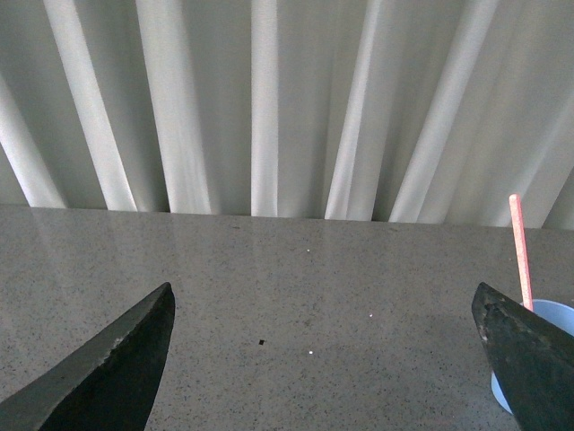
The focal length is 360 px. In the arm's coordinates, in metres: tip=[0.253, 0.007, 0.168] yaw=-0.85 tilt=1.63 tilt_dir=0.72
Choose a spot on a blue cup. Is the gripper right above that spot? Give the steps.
Blue cup: at (557, 313)
Going straight down, the gripper lands: below the image
Error right in the image ≈ 0.251 m
Error up in the image ≈ 0.179 m
Image right, in the arm's axes = (cos(yaw), sin(yaw)) = (cos(-0.85), sin(-0.85)) = (0.660, -0.751)
Image up, in the arm's axes = (-sin(yaw), cos(yaw)) = (0.751, 0.660)
Move = error right × image right + error up × image up = 0.251 × (0.660, -0.751) + 0.179 × (0.751, 0.660) = (0.300, -0.070) m
New position = tip + move = (0.253, 0.007) + (0.300, -0.070) = (0.553, -0.063) m
Distance to move = √(0.300² + (-0.070)²) = 0.308 m
Lined up (within 0.02 m)? 0.308 ≥ 0.02, so no
